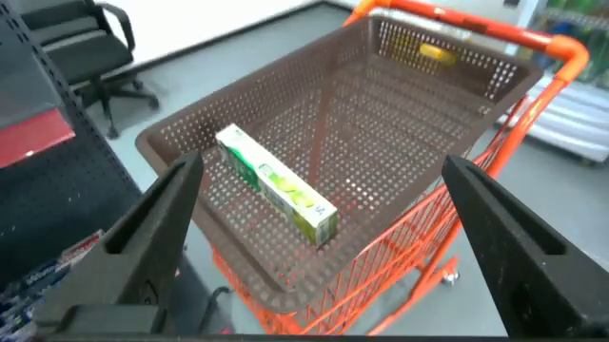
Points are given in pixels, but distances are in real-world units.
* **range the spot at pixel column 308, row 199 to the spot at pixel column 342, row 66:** 35.7 cm
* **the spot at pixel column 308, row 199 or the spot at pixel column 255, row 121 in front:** The spot at pixel column 308, row 199
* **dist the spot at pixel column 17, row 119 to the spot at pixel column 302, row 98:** 40.8 cm
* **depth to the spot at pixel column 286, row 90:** 56.7 cm
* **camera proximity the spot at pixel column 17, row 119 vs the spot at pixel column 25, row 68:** The spot at pixel column 17, row 119
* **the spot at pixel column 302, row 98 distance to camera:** 58.3 cm
